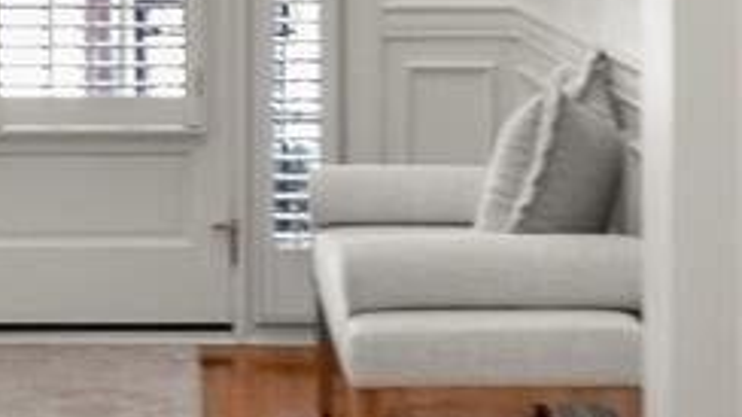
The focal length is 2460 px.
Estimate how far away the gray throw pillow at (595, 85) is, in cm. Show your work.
Edges: (601, 50), (620, 131)
Physical size ≈ 18.0 cm
Size in pixels = √((620 - 601)² + (131 - 50)²) = 83 px
Distance from the camera = focal length × physical size / size in pixels = 2460 × 18.0 / 83 = 533.5 cm
